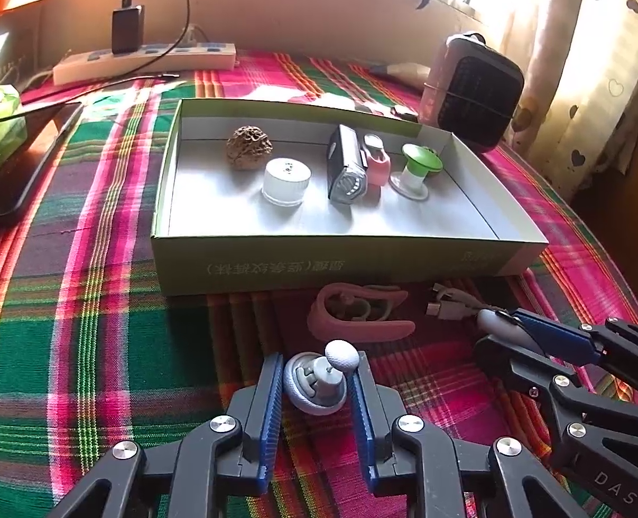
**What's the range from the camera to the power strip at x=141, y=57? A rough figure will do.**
Depth: 307 millimetres.

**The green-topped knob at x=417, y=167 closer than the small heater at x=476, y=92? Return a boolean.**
true

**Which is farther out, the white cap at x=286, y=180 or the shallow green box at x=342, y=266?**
I'd go with the white cap.

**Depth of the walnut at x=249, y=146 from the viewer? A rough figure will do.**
The camera is 191 millimetres from the walnut at x=249, y=146.

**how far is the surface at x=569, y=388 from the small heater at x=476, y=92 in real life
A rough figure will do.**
About 324 millimetres.

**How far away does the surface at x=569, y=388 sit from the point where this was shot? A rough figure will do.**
93 millimetres, roughly.

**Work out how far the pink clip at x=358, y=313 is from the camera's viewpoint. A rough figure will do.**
Estimated at 142 millimetres.

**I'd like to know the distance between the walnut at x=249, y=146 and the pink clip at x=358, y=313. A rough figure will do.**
That's roughly 122 millimetres.

